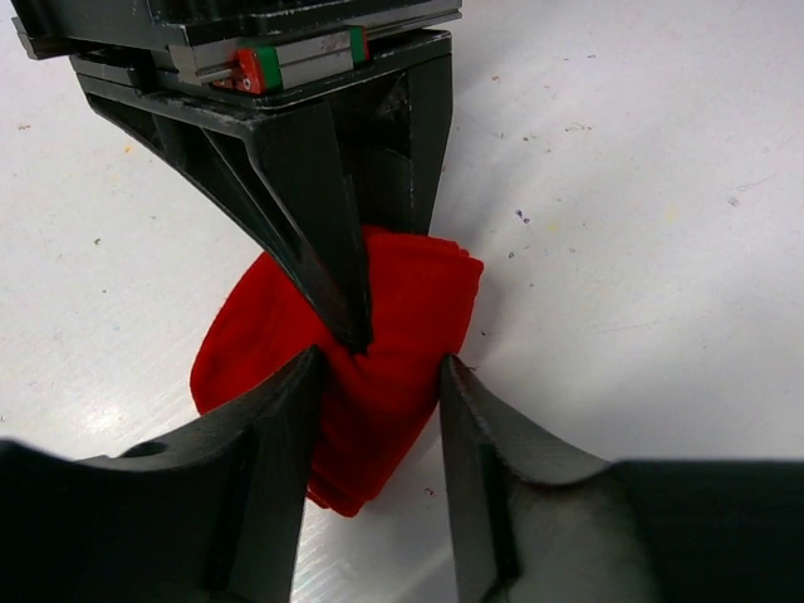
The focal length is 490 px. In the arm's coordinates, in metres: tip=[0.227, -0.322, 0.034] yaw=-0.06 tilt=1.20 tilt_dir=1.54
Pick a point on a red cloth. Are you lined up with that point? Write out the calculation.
Red cloth: at (381, 392)
Where the gripper would land if lowered straight down: (380, 363)
Error right in the picture: about 0.001 m
Error up in the picture: about -0.010 m
Picture right, in the arm's axes = (cos(yaw), sin(yaw)) = (cos(-0.06), sin(-0.06)) = (0.998, -0.060)
Picture up, in the arm's axes = (-sin(yaw), cos(yaw)) = (0.060, 0.998)
Move = error right * picture right + error up * picture up = 0.001 * (0.998, -0.060) + (-0.010) * (0.060, 0.998) = (0.000, -0.010) m
Target = tip + move = (0.227, -0.322) + (0.000, -0.010) = (0.227, -0.332) m
Distance to move = sqrt(0.000^2 + (-0.010)^2) = 0.010 m
Lined up (within 0.02 m)? 0.010 < 0.02, so yes
